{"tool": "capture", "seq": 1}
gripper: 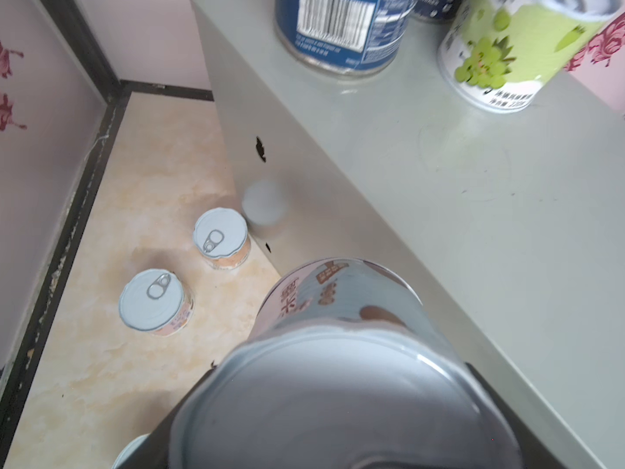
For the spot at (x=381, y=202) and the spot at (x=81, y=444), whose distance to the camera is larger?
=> the spot at (x=81, y=444)
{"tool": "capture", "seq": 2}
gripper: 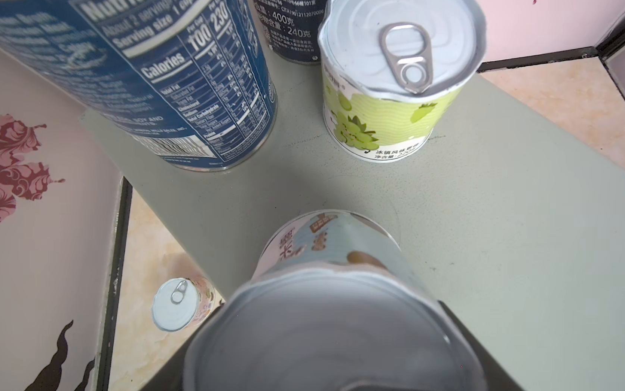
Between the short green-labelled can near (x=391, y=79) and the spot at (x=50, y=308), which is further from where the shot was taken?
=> the spot at (x=50, y=308)
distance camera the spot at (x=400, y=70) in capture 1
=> 18.6 centimeters
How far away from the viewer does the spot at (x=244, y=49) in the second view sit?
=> 10.7 centimeters
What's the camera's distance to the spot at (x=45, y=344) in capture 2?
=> 44.5 centimeters
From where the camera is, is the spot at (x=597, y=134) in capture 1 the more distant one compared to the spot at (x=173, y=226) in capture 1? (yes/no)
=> no
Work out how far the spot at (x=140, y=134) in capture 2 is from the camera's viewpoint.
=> 11.9 centimeters
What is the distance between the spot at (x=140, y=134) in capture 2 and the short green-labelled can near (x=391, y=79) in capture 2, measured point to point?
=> 11.6 centimeters
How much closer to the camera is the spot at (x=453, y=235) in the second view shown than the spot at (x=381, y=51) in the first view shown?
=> 2.3 centimeters
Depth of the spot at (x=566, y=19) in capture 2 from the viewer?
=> 51.0 centimeters
